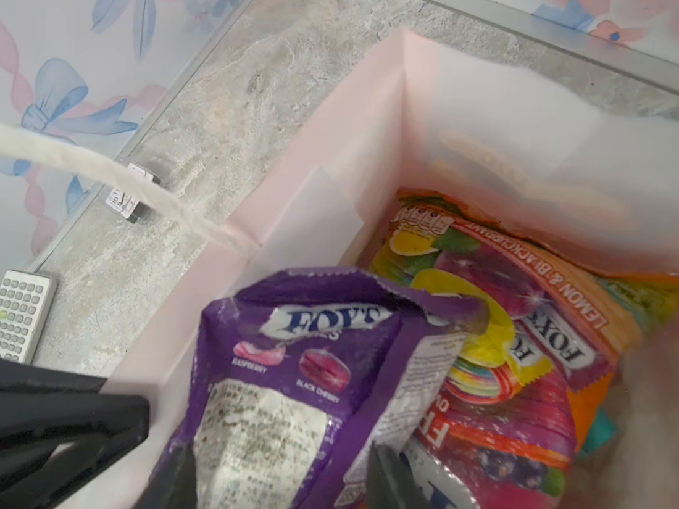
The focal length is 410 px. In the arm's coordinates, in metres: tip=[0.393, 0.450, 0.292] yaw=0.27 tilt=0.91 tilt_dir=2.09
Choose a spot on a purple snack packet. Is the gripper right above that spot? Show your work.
Purple snack packet: at (284, 372)
Spot straight below the gripper: (323, 451)
Offset right in the image ~ -0.007 m
Offset up in the image ~ 0.022 m
Image right, in the arm's axes = (cos(yaw), sin(yaw)) = (cos(0.27), sin(0.27)) = (0.964, 0.267)
Image up, in the arm's axes = (-sin(yaw), cos(yaw)) = (-0.267, 0.964)
Move = offset right * image right + offset up * image up = -0.007 * (0.964, 0.267) + 0.022 * (-0.267, 0.964) = (-0.013, 0.019) m
Goal = tip + move = (0.393, 0.450) + (-0.013, 0.019) = (0.380, 0.469) m
Length of the move = sqrt((-0.013)**2 + 0.019**2) = 0.023 m
Lined up (within 0.02 m)? 0.023 >= 0.02, so no
